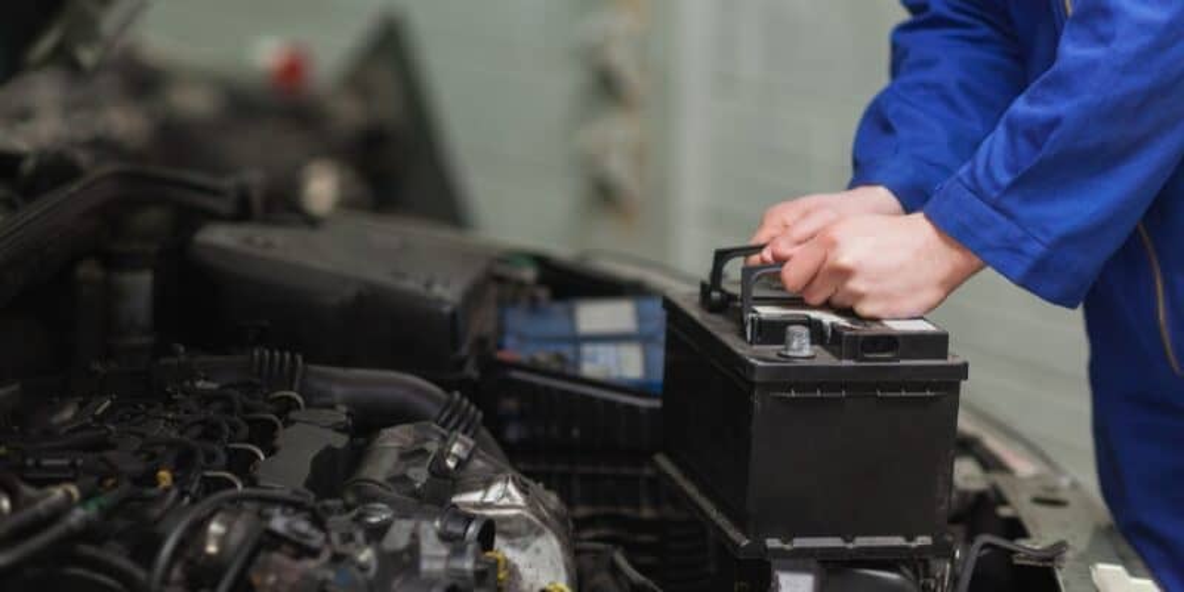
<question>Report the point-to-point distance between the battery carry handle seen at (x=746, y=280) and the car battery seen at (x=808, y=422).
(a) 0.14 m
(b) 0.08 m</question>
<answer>(a) 0.14 m</answer>
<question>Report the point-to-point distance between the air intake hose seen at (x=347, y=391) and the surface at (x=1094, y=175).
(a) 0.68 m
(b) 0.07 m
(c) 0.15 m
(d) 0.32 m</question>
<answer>(a) 0.68 m</answer>
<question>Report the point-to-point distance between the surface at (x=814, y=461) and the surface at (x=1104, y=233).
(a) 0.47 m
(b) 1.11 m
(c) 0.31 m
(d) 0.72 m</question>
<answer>(c) 0.31 m</answer>
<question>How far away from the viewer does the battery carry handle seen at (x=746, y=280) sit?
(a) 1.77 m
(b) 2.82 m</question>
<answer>(a) 1.77 m</answer>
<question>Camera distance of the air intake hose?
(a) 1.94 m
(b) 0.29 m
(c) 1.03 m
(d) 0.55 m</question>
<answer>(a) 1.94 m</answer>
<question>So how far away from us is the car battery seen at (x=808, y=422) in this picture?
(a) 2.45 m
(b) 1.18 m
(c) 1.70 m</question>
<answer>(c) 1.70 m</answer>
